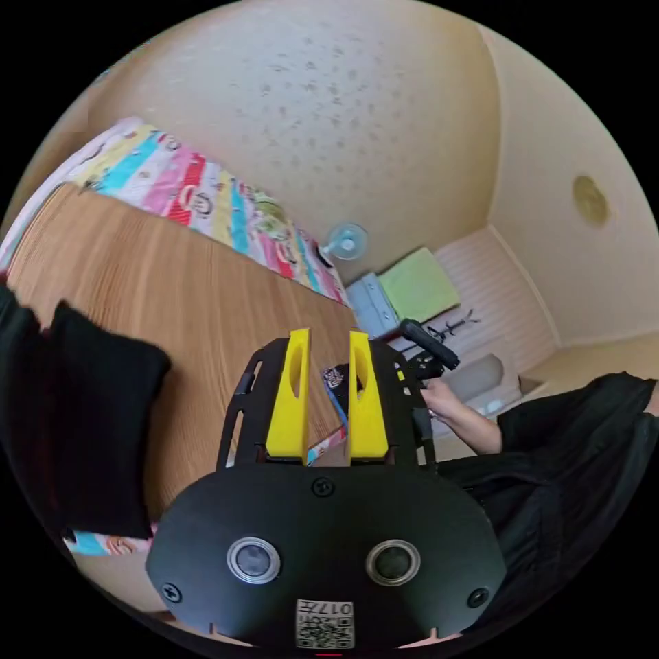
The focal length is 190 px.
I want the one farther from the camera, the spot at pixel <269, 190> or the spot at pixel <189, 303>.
the spot at pixel <269, 190>
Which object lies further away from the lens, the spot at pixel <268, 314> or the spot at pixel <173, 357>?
the spot at pixel <268, 314>
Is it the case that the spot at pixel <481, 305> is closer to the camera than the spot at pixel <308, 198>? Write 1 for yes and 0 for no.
0
